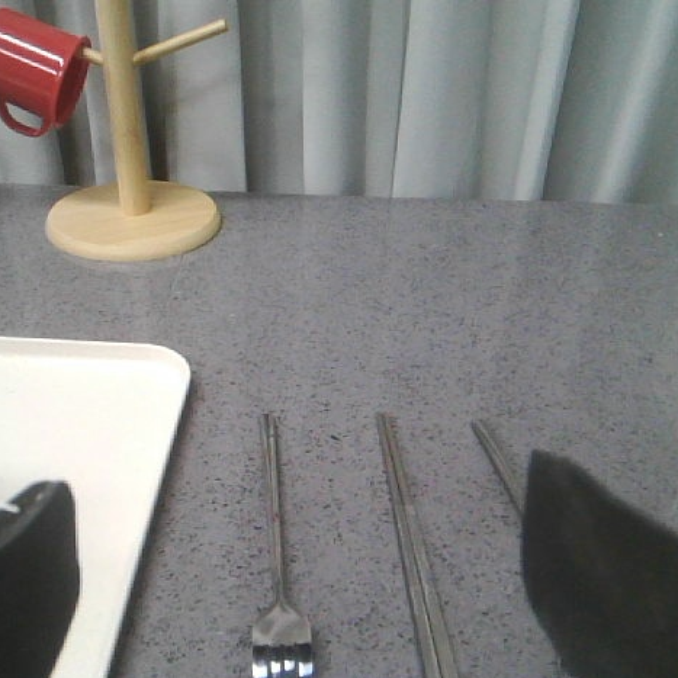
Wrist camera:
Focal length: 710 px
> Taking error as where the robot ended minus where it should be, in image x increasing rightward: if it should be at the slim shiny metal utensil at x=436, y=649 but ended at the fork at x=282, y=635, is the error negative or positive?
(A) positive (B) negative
B
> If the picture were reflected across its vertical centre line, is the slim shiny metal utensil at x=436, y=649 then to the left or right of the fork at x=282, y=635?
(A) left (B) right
A
